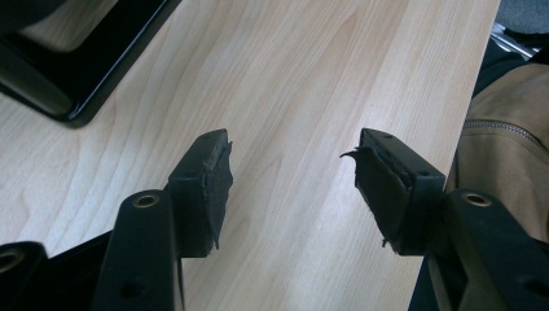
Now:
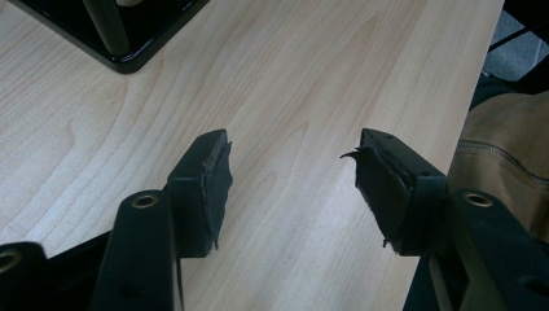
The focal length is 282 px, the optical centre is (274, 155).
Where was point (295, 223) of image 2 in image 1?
[275, 270]
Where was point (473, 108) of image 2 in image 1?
[476, 97]
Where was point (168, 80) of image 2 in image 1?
[124, 129]
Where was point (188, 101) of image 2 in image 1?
[148, 150]
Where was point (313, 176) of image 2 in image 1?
[292, 216]
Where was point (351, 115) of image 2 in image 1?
[331, 139]
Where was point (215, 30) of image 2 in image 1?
[171, 60]
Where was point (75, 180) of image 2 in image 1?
hidden
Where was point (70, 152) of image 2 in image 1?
[26, 225]
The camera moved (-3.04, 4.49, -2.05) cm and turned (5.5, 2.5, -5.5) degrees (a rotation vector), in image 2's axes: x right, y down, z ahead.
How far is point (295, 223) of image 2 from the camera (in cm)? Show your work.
Same point in image 1: (275, 270)
Lens distortion: small
Without the rotation = (275, 270) rotated by (-5.5, -2.5, 5.5) degrees = (250, 302)
Disparity in y = 302 - 223 = 79 px
Pixels from centre = 302 - 155 = 147 px
Depth = (focal length * move down - pixels from centre * move ahead) / disparity = (282 * 4.49 - 147 * (-2.05)) / 79 = (1266.18 - (-301.35)) / 79 = 1567.53 / 79 = 19.8 cm
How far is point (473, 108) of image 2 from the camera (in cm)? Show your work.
Same point in image 1: (476, 97)
Lens distortion: small
Without the rotation = (476, 97) rotated by (-5.5, -2.5, 5.5) degrees = (459, 144)
Disparity in y = 144 - 108 = 36 px
Pixels from centre = 144 - 155 = -11 px
Depth = (focal length * move down - pixels from centre * move ahead) / disparity = (282 * 4.49 - (-11) * (-2.05)) / 36 = (1266.18 - 22.55) / 36 = 1243.63 / 36 = 34.5 cm
